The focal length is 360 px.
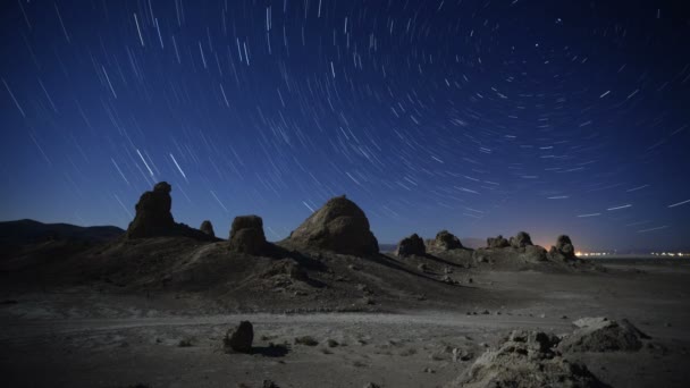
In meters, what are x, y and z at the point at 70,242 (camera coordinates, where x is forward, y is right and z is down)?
(43.00, -33.01, 5.81)

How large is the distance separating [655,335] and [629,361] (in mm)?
10499

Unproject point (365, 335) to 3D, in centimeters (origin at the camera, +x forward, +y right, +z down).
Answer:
(1656, 97, 656)

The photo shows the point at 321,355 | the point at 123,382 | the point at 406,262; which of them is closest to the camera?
the point at 123,382

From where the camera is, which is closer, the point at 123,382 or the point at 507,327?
the point at 123,382

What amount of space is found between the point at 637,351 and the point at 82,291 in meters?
32.5

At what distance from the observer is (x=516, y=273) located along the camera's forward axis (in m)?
58.5

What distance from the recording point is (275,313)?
75.6ft

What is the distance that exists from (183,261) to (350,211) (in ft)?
78.8

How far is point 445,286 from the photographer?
37.4 m

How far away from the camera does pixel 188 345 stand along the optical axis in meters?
14.1

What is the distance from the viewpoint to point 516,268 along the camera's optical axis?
63.2 metres

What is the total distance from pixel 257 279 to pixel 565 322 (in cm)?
2169

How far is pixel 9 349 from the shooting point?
1295 centimetres

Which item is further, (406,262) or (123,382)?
(406,262)

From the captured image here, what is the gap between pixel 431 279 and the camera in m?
40.2

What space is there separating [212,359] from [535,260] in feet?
219

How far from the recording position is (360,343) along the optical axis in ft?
49.1

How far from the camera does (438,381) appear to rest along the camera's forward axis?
394 inches

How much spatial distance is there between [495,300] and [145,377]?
29.9 m

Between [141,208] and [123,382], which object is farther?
[141,208]

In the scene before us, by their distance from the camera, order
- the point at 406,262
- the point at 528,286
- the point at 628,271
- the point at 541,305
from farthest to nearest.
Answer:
the point at 628,271 → the point at 406,262 → the point at 528,286 → the point at 541,305

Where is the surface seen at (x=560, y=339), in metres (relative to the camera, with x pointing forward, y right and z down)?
(12.12, 7.30, 4.95)
